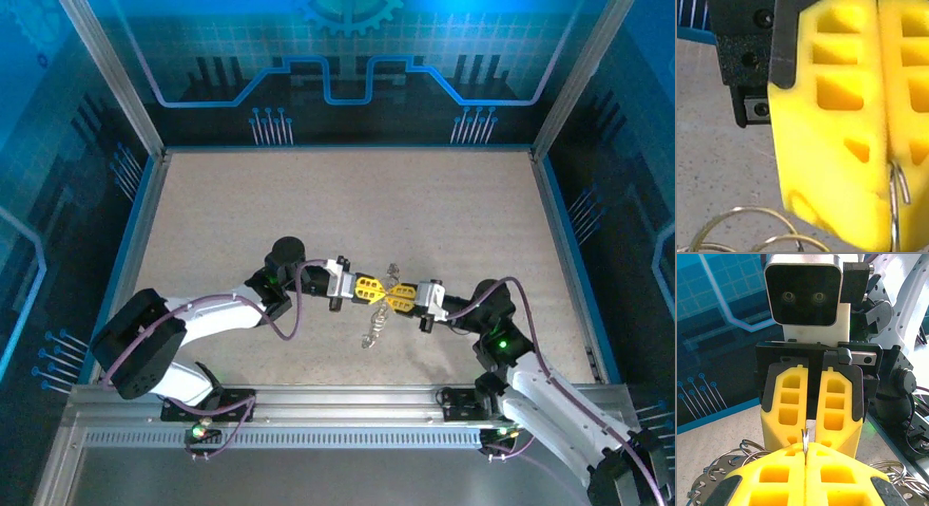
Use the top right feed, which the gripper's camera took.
Q1. Estimate the camera's range to the spot at (852, 31). Answer in m.
A1. approximately 0.116 meters

Q2. Now find how far the spot at (866, 5) is from the spot at (873, 171). Answer in m.
A2. approximately 0.049 meters

Q3. What's the z-distance of the spot at (902, 68) from the camera? Answer in m.
A3. approximately 0.100 meters

Q4. How far is the spot at (740, 216) located from the spot at (756, 112)? Answer in m.
A4. approximately 0.258 meters

